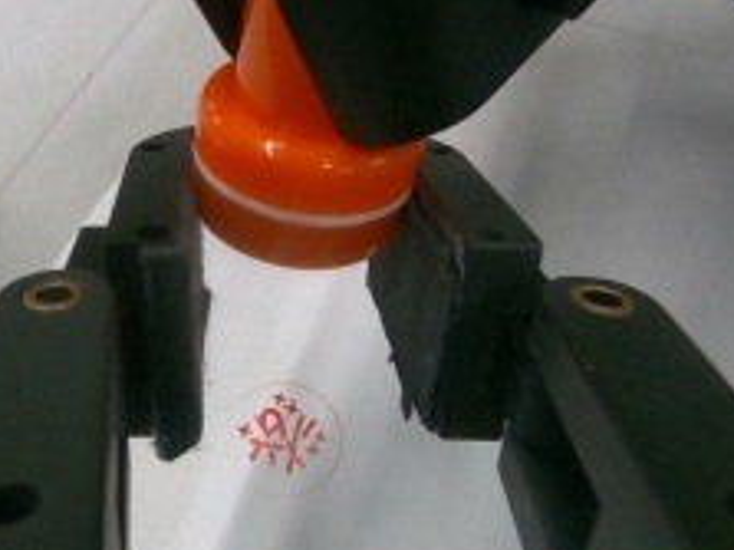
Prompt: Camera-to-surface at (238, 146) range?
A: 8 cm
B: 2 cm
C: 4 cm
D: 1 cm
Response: A

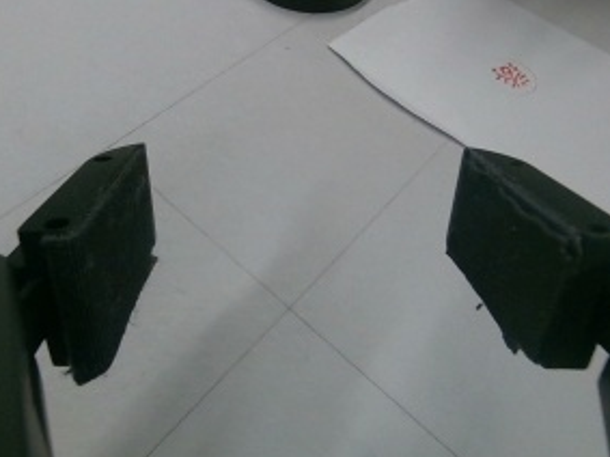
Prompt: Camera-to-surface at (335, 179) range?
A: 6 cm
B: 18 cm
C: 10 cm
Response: B

